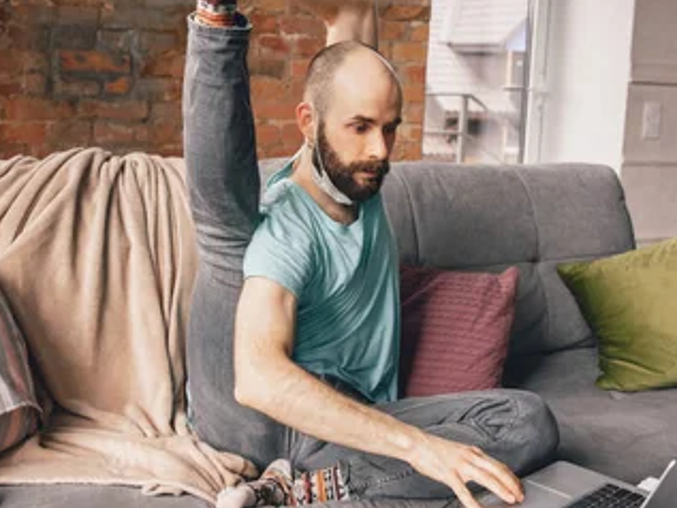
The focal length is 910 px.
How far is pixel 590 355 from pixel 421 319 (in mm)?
622

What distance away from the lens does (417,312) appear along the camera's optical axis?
194 centimetres

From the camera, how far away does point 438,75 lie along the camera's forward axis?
13.0ft

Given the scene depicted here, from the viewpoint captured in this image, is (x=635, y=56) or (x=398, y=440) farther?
(x=635, y=56)

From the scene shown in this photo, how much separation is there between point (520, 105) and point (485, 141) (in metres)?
0.25

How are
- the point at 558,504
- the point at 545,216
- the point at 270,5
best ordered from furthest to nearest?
the point at 270,5
the point at 545,216
the point at 558,504

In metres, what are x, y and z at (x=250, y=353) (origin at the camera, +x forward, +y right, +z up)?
(1.43, -0.14, -0.15)

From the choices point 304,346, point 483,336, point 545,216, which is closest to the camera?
point 304,346

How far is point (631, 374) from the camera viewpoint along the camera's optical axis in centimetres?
216

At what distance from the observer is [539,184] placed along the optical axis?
241 cm

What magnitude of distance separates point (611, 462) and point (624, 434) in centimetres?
11

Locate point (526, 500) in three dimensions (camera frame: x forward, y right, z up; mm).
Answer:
(1280, 258, -339)

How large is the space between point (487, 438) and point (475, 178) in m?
0.97

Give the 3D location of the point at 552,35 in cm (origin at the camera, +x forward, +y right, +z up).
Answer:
(414, 97, 99)

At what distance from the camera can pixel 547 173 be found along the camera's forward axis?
2452 millimetres

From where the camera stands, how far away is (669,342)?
7.05 ft

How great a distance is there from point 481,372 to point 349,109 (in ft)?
2.19

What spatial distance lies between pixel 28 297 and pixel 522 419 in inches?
36.9

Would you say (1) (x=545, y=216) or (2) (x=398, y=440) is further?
(1) (x=545, y=216)

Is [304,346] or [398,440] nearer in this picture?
[398,440]

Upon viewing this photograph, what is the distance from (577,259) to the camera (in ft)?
7.78

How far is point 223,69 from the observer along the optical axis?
140 centimetres

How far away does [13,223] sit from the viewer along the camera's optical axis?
179 cm
